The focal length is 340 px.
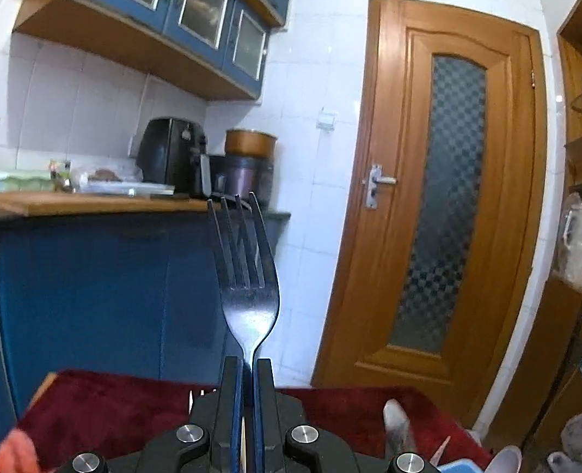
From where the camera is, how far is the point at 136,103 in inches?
46.56

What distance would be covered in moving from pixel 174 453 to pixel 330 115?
4.986 ft

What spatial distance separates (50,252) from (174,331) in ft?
1.616

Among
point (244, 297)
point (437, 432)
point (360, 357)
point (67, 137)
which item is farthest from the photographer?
point (360, 357)

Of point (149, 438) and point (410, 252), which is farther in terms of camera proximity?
point (410, 252)

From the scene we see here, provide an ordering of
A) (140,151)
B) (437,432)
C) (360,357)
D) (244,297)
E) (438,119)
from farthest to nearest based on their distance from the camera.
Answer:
(360,357) → (438,119) → (140,151) → (437,432) → (244,297)

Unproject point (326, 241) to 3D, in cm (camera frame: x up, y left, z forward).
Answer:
(-2.2, -15.7, 148.8)

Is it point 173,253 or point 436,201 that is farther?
point 436,201

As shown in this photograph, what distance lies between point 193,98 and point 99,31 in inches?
29.79

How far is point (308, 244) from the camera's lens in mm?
1513

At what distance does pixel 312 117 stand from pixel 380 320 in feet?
3.062

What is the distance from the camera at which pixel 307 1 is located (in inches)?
56.07

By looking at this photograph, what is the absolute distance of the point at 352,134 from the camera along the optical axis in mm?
1419

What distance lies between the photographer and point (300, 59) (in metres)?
1.466

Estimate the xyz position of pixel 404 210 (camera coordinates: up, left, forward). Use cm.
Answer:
(11.3, -45.6, 129.6)

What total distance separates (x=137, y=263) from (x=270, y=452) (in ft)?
2.407

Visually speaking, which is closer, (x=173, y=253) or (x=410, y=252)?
(x=173, y=253)

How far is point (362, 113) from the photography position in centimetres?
134.9

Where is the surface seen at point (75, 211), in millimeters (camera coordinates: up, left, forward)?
(52, 356, 482)

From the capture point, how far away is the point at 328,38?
141.6cm

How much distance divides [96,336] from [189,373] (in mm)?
471

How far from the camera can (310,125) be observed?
58.11 inches

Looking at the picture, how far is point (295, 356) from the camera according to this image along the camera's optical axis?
1.558 metres
